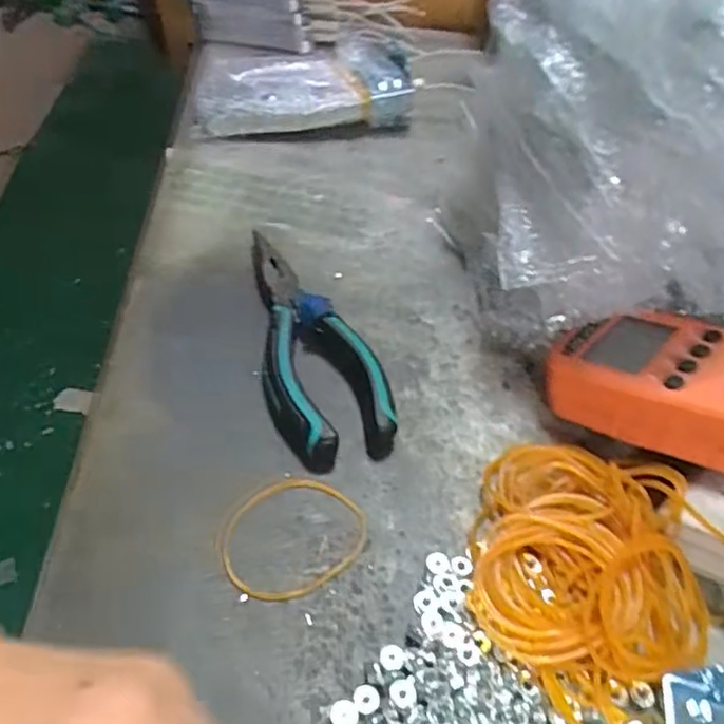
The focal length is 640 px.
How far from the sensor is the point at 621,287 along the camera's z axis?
1.001 feet

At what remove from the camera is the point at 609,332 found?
31.4cm

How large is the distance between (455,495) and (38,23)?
2.191 m

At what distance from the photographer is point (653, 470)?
0.270m

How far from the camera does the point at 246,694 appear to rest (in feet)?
0.722

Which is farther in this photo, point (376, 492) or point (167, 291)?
point (167, 291)

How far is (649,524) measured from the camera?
0.835 ft

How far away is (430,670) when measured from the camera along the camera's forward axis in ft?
0.738

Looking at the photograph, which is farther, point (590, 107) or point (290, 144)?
point (290, 144)

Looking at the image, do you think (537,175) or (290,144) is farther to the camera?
(290,144)

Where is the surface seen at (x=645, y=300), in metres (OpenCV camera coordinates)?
(0.140, -0.030, 0.313)

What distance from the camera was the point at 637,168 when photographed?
264 mm

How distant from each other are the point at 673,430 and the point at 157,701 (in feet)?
0.720

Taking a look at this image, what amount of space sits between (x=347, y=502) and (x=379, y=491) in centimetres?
1.6

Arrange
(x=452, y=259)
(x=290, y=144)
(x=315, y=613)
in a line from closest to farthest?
1. (x=315, y=613)
2. (x=452, y=259)
3. (x=290, y=144)

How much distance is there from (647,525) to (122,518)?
21.4 cm

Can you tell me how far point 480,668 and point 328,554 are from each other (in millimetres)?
73

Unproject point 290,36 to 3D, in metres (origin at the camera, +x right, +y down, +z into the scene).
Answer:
(-0.063, -0.289, 0.583)

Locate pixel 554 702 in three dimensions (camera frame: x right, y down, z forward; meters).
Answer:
(0.068, 0.121, 0.222)

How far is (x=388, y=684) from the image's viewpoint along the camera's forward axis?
0.223m

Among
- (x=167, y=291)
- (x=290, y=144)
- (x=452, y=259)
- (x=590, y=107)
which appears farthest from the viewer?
(x=290, y=144)

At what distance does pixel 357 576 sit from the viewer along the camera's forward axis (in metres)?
0.254

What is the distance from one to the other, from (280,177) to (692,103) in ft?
0.894
